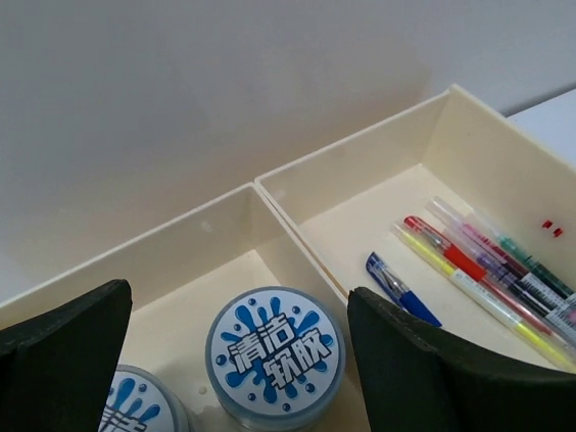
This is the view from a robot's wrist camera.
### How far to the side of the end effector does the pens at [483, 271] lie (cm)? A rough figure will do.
right: 16

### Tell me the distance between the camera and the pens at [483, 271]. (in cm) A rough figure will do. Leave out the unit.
27

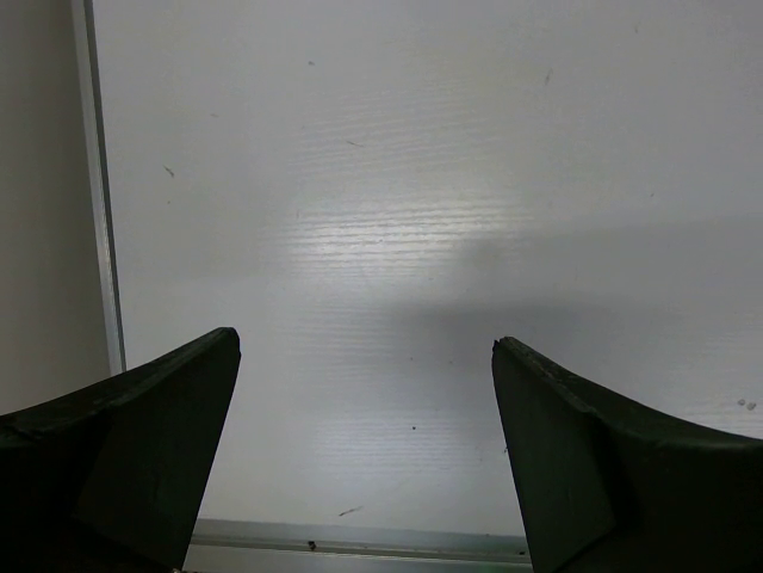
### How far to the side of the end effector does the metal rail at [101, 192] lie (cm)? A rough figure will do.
left: 19

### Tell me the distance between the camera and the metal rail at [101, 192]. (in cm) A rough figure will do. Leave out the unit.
33

